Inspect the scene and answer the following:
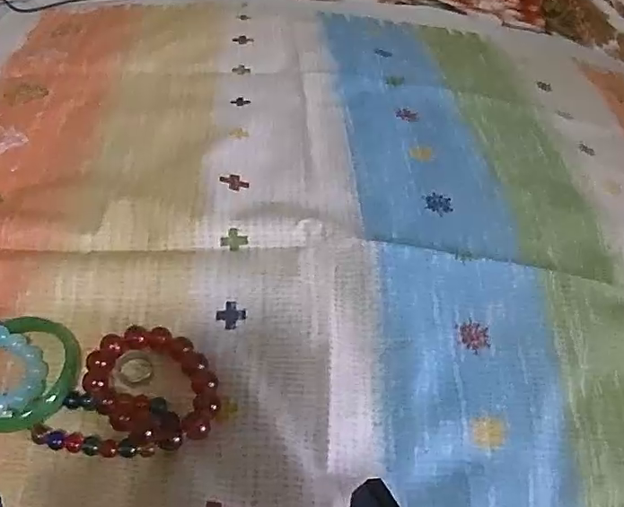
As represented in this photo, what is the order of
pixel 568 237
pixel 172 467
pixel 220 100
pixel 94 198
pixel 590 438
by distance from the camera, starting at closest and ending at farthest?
pixel 172 467, pixel 590 438, pixel 94 198, pixel 568 237, pixel 220 100

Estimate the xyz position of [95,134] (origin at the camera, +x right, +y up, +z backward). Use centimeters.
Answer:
(-16.4, 9.9, -40.4)

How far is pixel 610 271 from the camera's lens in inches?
14.80

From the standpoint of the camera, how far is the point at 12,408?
9.28 inches

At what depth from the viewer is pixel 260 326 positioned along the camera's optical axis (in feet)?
0.97

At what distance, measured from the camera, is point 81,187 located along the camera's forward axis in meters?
0.36

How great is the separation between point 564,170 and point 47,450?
0.45m

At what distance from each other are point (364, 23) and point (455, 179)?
284mm

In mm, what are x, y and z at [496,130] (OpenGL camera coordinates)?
(171, 115, -479)

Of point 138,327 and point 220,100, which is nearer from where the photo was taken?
point 138,327

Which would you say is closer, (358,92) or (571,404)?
(571,404)

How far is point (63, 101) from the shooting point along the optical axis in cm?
43.4

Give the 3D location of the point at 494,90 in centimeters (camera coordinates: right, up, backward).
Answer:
(19.3, 17.2, -53.5)

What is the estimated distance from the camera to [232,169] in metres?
0.39

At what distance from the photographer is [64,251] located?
317 millimetres

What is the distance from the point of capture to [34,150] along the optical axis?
387 millimetres

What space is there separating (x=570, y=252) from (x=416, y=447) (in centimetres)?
21.0

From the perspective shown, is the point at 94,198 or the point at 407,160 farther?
the point at 407,160

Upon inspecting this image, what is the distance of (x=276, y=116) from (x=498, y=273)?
0.696ft

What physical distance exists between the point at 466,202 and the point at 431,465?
0.21 metres

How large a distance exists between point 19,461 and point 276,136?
293 mm

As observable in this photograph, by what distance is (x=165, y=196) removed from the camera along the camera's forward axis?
0.36 m

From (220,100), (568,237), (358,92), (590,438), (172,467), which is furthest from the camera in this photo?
(358,92)
